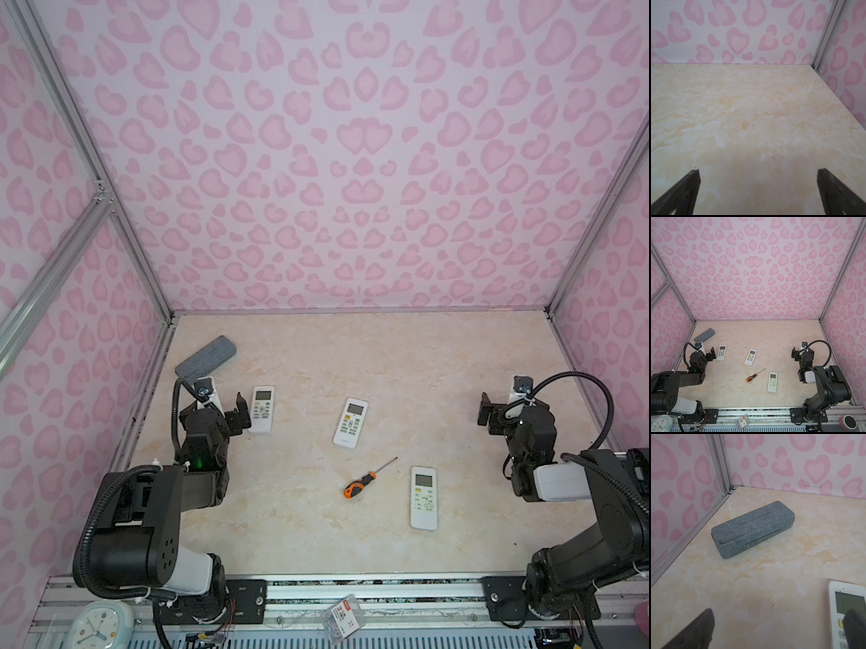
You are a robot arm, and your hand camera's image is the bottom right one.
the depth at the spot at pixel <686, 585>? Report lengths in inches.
9.2 inches, roughly.
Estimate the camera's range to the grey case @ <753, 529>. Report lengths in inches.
The grey case @ <753, 529> sits about 10.0 inches away.
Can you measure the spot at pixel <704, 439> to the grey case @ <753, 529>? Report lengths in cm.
Somewhere around 30.9 centimeters.
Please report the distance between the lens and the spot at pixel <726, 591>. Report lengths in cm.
Looks like 21.7 centimeters.
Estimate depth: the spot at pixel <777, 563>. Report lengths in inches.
9.4 inches from the camera.
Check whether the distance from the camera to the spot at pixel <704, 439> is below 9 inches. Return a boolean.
false
